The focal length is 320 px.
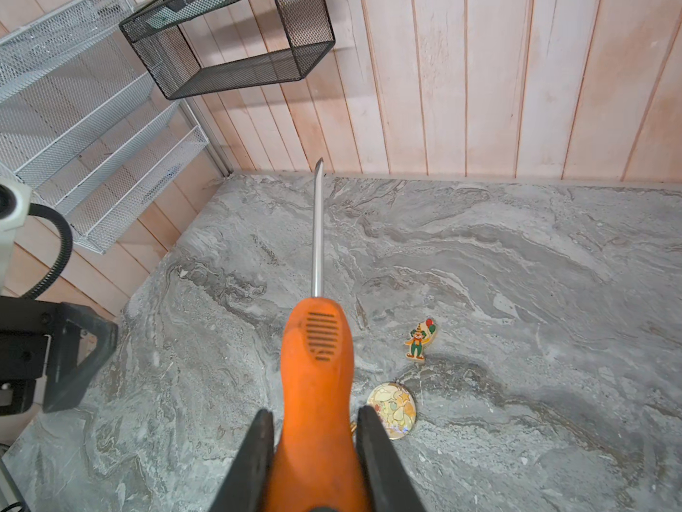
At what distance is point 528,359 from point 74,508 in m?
0.62

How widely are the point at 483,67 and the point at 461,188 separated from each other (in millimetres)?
175

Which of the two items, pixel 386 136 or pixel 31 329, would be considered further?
pixel 386 136

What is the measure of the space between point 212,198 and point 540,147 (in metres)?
0.76

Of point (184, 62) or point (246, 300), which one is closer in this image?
point (246, 300)

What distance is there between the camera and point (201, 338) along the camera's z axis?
1.764ft

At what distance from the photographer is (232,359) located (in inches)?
19.46

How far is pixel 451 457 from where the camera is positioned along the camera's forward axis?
35.2 cm

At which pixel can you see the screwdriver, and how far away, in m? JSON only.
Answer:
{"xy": [316, 353], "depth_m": 0.091}

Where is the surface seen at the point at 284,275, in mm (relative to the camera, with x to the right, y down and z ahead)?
(-105, 32, 571)

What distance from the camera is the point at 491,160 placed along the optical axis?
57.7 centimetres

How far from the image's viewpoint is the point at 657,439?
32.4 cm

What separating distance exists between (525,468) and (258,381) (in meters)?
0.32

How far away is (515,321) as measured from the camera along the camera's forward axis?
41.7 centimetres

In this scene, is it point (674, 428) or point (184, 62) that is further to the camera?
point (184, 62)

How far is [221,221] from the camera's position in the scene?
28.85 inches

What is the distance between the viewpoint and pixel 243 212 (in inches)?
28.64

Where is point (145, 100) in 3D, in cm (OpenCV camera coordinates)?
(-40.5, -30.1, 61.7)
